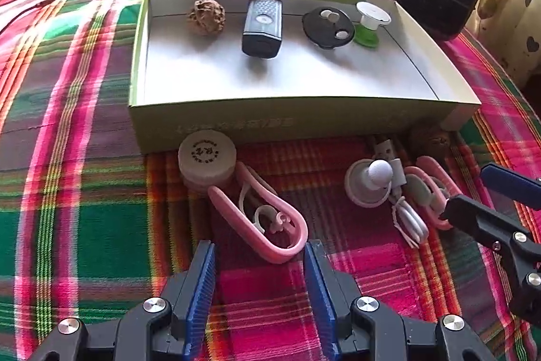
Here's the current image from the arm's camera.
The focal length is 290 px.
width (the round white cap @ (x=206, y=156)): 27 millimeters.
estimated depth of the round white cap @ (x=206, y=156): 131 millimeters.
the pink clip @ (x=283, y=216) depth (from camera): 132 millimeters.
